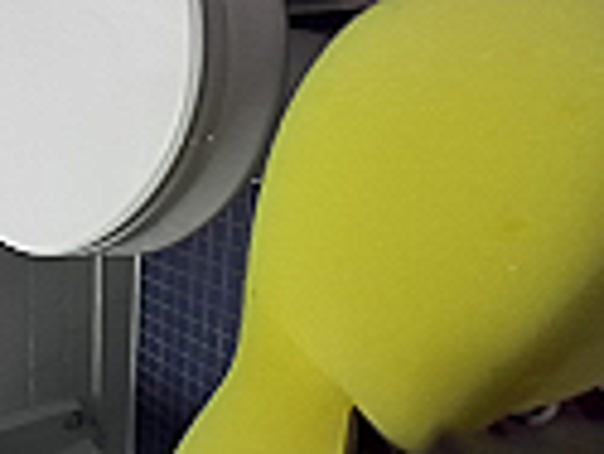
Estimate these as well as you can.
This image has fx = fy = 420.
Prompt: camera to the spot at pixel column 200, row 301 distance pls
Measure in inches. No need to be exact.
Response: Depth: 41 inches.

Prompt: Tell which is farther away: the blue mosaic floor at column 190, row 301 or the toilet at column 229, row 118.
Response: The blue mosaic floor is more distant.

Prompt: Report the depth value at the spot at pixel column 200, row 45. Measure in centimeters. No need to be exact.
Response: Roughly 30 centimeters.

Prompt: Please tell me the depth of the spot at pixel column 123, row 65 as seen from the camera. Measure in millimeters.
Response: It's 341 millimeters away.

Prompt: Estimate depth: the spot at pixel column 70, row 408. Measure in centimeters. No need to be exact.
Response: Roughly 108 centimeters.

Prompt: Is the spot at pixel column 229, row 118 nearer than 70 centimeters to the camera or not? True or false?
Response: True

